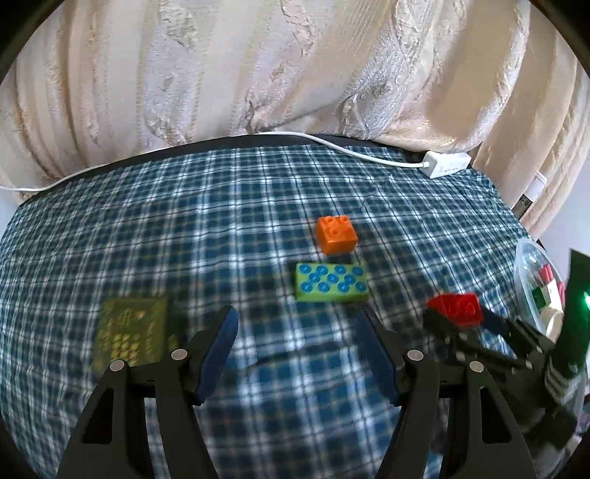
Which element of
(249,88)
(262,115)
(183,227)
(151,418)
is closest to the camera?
(151,418)

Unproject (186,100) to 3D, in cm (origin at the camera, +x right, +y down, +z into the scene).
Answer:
(-17.2, -23.4, 26.9)

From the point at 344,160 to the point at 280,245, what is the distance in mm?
204

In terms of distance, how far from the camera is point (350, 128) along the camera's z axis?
1.118 ft

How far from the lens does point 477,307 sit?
0.534 ft

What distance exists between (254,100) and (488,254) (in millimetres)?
420

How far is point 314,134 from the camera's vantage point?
370 mm

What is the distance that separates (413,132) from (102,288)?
0.529 meters

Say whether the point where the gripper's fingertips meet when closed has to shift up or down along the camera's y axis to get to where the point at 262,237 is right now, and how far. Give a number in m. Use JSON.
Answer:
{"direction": "up", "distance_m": 0.047}

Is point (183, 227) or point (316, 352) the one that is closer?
point (316, 352)

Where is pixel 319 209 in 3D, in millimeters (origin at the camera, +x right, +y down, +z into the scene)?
(27, -46, 257)

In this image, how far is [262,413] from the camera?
125mm

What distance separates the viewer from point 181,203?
241 millimetres

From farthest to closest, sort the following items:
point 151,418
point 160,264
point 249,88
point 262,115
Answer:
point 262,115, point 249,88, point 160,264, point 151,418

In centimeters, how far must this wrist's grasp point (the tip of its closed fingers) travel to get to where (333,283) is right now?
5.9

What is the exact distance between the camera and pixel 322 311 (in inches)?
7.05

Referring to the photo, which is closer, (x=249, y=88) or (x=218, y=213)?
(x=218, y=213)

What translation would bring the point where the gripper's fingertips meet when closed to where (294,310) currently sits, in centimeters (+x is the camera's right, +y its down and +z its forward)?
(-0.1, 1.4, 4.7)

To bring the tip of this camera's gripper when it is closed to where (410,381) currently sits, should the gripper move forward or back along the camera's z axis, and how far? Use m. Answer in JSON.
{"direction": "back", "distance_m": 0.068}

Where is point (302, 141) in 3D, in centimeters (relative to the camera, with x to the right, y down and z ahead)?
(1.1, -18.3, 35.6)

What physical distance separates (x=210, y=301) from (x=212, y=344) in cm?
9.8

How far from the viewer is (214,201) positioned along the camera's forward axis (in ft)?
0.811

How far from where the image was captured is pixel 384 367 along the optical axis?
74 mm

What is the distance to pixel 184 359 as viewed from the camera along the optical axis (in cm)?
7.0

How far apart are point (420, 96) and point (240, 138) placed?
0.361 metres

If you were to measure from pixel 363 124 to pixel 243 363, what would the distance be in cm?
37.2

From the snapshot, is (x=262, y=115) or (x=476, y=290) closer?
(x=476, y=290)
